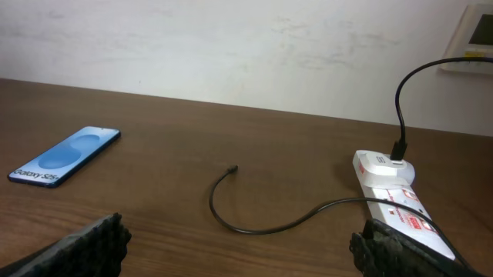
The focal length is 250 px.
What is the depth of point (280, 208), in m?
0.336
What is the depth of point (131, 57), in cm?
60.8
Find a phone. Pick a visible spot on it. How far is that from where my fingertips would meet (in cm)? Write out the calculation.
Where the fingertips would meet: at (243, 229), depth ≈ 9.5 cm
Phone: at (45, 172), depth ≈ 35.0 cm
Ahead = object depth - fingertip depth = 35.0 - 9.5 = 25.5 cm
Right of the fingertips ≈ -28.1 cm
Down from the fingertips ≈ 1.5 cm
Straight-line distance = sqrt(ahead^2 + right^2 + down^2) = sqrt(25.5^2 + (-28.1)^2 + 1.5^2) = 38.0 cm
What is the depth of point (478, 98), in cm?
55.1
